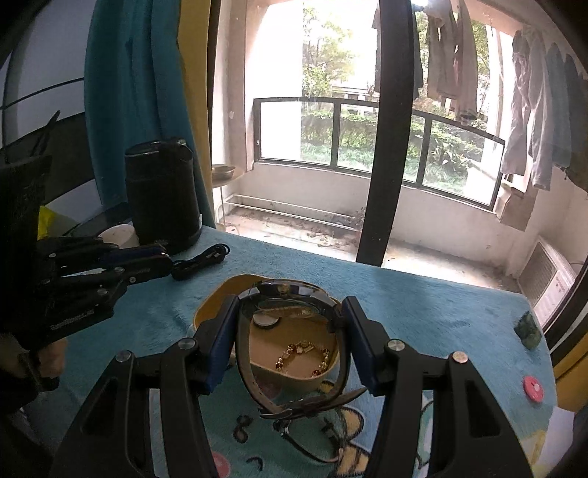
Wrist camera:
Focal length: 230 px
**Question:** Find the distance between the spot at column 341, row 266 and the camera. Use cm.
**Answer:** 38.7 centimetres

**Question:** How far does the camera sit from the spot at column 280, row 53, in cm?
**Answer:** 140.4 centimetres

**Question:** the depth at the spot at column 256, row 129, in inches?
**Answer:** 72.8 inches

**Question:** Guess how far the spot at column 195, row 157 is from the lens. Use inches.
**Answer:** 16.3 inches

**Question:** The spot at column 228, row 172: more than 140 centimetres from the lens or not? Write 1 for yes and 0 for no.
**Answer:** 0

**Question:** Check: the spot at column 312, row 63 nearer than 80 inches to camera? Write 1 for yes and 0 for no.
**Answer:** 1

